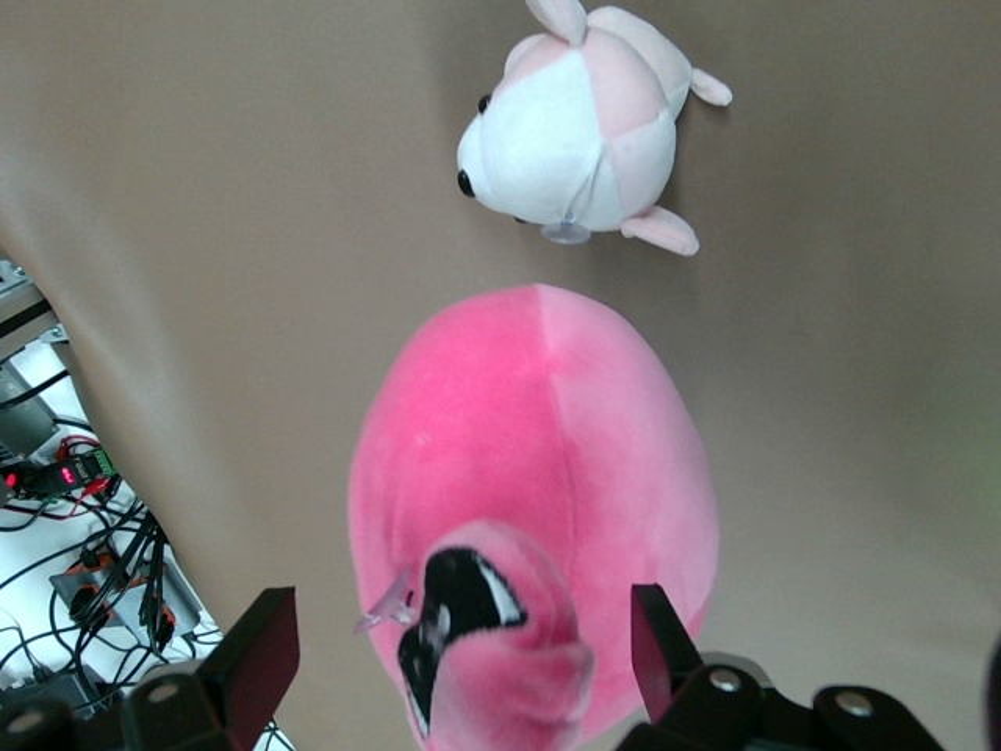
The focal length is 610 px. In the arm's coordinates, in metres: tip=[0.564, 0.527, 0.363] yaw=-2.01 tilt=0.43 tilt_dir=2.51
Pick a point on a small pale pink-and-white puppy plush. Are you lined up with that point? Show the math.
Small pale pink-and-white puppy plush: at (568, 147)
Where the gripper would land: (464, 598)
Offset right in the picture ≈ 0.027 m
Offset up in the picture ≈ 0.080 m
Picture right, in the arm's axes = (cos(yaw), sin(yaw)) = (cos(-2.01), sin(-2.01)) = (-0.425, -0.905)
Picture up, in the arm's axes = (-sin(yaw), cos(yaw)) = (0.905, -0.425)
Move = offset right · picture right + offset up · picture up = 0.027 · (-0.425, -0.905) + 0.080 · (0.905, -0.425) = (0.061, -0.058) m
Target = tip + move = (0.564, 0.527) + (0.061, -0.058) = (0.625, 0.469) m
Distance to move = √(0.061² + (-0.058)²) = 0.084 m
Lined up (within 0.02 m)? 0.084 ≥ 0.02, so no
